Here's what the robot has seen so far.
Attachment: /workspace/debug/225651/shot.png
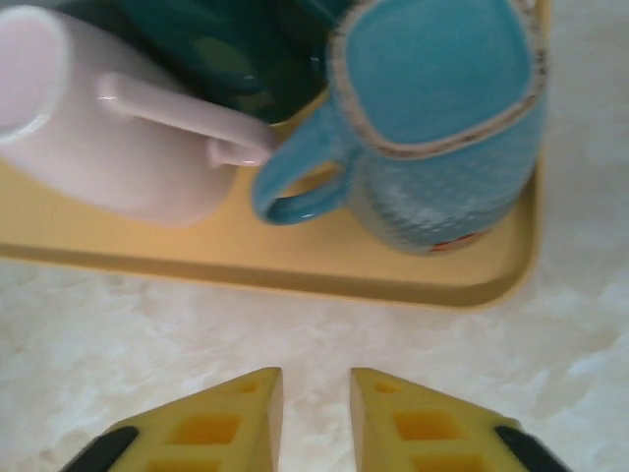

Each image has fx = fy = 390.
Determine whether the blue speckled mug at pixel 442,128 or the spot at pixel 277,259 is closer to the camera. The blue speckled mug at pixel 442,128.
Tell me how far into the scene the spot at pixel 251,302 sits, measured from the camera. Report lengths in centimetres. Approx. 21 cm.
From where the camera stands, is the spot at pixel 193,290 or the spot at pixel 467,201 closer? The spot at pixel 467,201.
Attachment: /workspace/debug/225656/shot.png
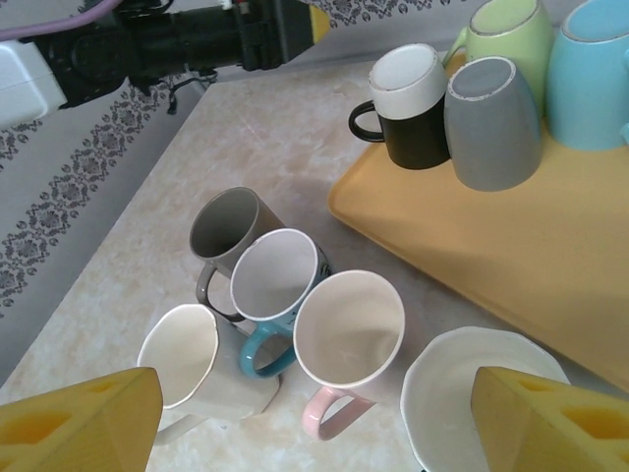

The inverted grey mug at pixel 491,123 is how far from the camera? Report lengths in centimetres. Approx. 31 cm.
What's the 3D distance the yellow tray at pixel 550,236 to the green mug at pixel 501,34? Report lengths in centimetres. Approx. 18 cm.
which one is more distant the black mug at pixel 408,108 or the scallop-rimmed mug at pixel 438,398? The black mug.
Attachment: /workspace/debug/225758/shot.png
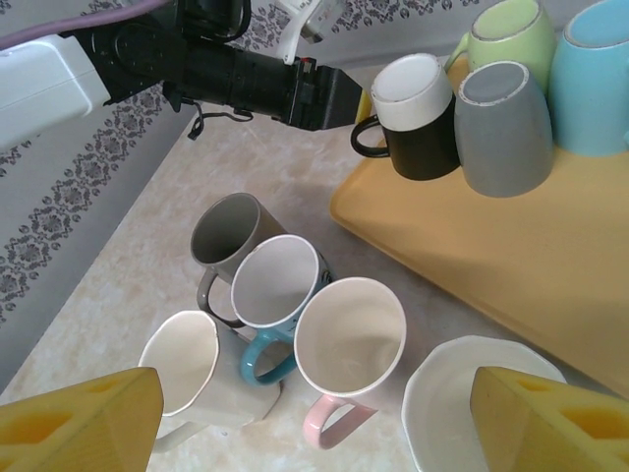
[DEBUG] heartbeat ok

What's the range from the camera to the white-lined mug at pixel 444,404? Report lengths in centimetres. Approx. 21 cm.
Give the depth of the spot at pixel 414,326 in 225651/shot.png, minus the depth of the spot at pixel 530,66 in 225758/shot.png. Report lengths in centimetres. -14 cm.
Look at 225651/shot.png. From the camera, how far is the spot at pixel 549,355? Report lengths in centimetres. Approx. 17 cm.
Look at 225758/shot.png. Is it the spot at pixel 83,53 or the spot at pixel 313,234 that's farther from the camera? The spot at pixel 313,234.
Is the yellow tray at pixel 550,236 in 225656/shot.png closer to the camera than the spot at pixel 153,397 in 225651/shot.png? No.
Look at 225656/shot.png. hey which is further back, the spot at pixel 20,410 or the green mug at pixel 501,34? The green mug at pixel 501,34.
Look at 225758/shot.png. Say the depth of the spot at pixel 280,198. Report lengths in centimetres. Approx. 52 cm.
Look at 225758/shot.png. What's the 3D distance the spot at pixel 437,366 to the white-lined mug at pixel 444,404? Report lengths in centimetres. Approx. 2 cm.
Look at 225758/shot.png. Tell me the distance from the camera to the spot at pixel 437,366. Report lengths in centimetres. Approx. 21 cm.
